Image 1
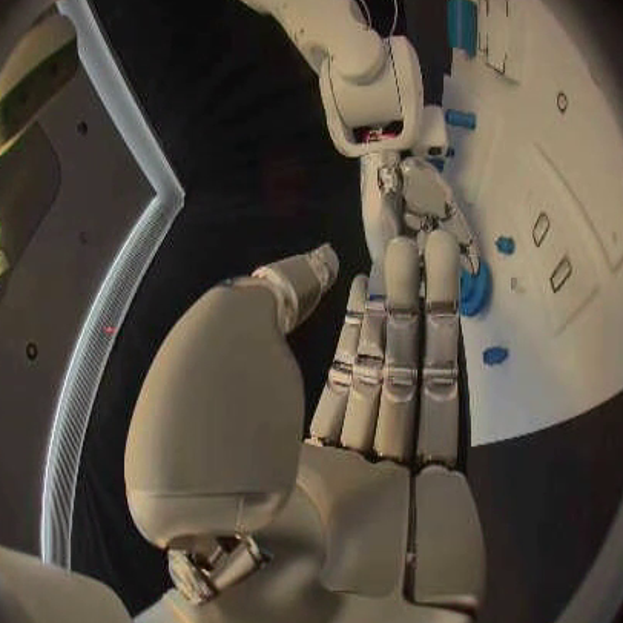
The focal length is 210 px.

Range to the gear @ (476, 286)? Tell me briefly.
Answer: The depth is 0.210 meters.
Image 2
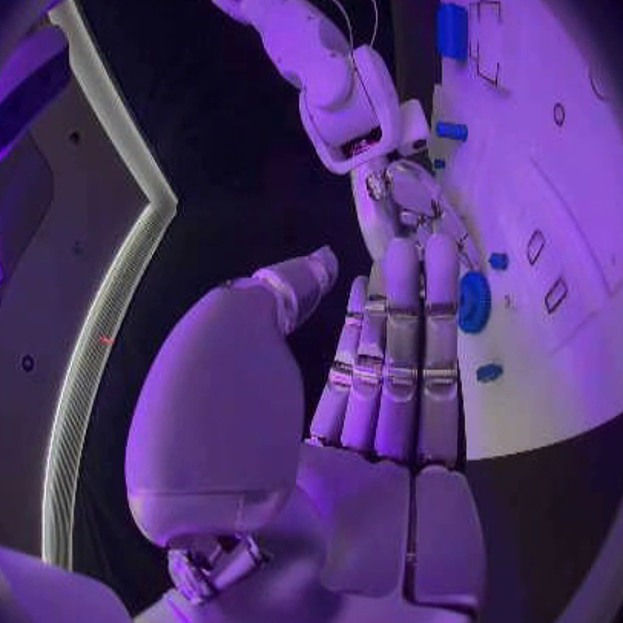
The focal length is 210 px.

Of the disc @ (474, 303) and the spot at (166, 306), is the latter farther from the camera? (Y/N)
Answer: Y
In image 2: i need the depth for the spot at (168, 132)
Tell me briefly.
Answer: That's 0.966 meters.
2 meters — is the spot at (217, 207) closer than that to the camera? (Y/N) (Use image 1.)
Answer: Y
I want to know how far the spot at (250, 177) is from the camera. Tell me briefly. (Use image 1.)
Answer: The spot at (250, 177) sits about 1.122 meters away.
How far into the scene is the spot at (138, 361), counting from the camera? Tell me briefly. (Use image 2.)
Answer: It's roughly 0.866 meters from the lens.
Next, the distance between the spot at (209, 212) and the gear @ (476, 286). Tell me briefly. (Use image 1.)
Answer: Estimated: 1.304 meters.
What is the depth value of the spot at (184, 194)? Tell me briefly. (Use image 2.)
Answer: It's about 1.256 meters away.
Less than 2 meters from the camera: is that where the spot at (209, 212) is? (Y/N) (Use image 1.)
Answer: Y
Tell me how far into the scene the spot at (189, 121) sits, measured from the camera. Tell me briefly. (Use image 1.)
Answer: 0.964 meters from the camera.
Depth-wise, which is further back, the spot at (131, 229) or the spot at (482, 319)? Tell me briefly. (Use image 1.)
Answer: The spot at (131, 229) is deeper.
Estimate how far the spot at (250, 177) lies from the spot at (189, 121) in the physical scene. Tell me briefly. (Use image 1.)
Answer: Looks like 0.525 meters.
